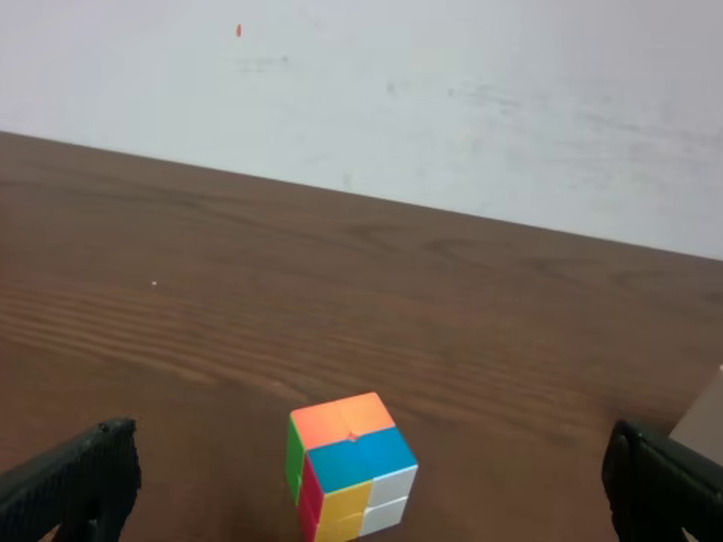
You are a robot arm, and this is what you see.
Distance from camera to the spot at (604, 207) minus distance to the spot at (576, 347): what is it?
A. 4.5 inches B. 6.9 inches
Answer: B. 6.9 inches
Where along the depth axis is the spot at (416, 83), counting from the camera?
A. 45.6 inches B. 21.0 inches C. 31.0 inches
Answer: B. 21.0 inches
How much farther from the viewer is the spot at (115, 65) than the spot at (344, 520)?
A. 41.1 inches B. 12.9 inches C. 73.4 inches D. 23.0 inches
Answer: B. 12.9 inches
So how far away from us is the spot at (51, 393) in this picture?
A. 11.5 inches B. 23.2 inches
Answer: A. 11.5 inches
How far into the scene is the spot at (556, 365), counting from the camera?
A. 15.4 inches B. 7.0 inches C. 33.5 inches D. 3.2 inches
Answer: A. 15.4 inches
